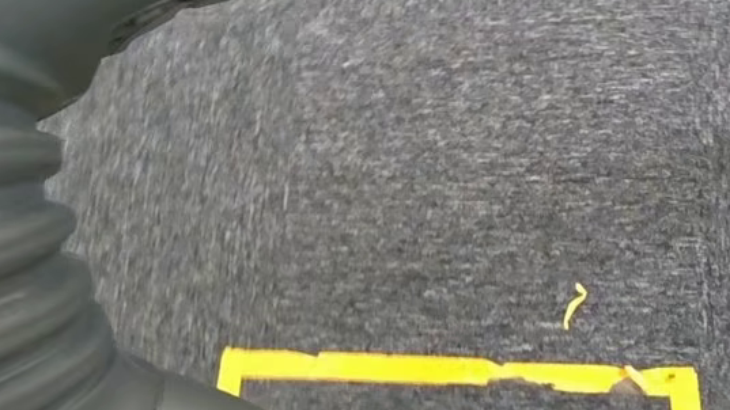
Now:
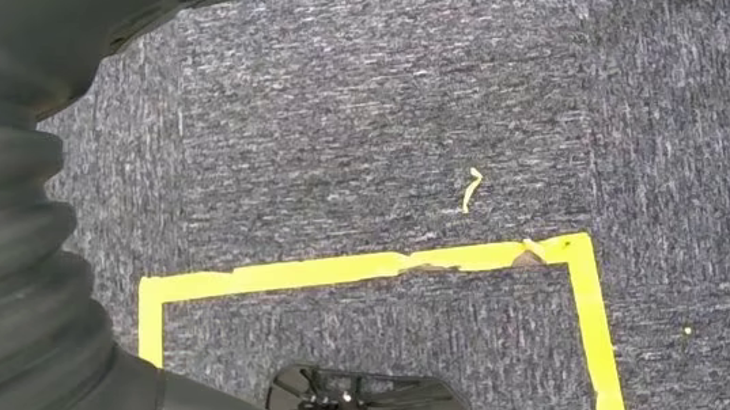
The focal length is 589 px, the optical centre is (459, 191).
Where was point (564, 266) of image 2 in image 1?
[666, 401]
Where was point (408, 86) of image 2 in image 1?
[519, 190]
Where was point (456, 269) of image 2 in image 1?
[549, 387]
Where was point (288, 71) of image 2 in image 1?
[399, 160]
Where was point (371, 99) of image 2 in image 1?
[480, 199]
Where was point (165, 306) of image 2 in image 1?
[244, 381]
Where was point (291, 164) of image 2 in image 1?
[391, 254]
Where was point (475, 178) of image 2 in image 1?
[579, 294]
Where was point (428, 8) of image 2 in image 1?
[548, 115]
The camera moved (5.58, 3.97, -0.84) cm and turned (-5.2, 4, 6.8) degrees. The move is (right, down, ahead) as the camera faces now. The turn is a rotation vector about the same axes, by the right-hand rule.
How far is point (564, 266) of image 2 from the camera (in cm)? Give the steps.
In image 1: (666, 401)
Lens distortion: small
Corrected for the turn = (666, 401) rotated by (5.2, -4, -6.8) degrees = (635, 317)
Parallax in x = 635 − 564 = 71 px
Pixels from centre = 635 − 459 = 176 px
Depth = (focal length × move right − pixels from centre × move ahead) ÷ parallax = (589 × 5.58 − 176 × (-0.84)) ÷ 71 = (3286.62 − (-147.84)) ÷ 71 = 3434.46 ÷ 71 = 48.4 cm
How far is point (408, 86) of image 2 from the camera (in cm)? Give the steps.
In image 1: (519, 190)
Lens distortion: small
Corrected for the turn = (519, 190) rotated by (5.2, -4, -6.8) degrees = (474, 132)
Parallax in x = 474 − 408 = 66 px
Pixels from centre = 474 − 459 = 15 px
Depth = (focal length × move right − pixels from centre × move ahead) ÷ parallax = (589 × 5.58 − 15 × (-0.84)) ÷ 66 = (3286.62 − (-12.6)) ÷ 66 = 3299.22 ÷ 66 = 50.0 cm
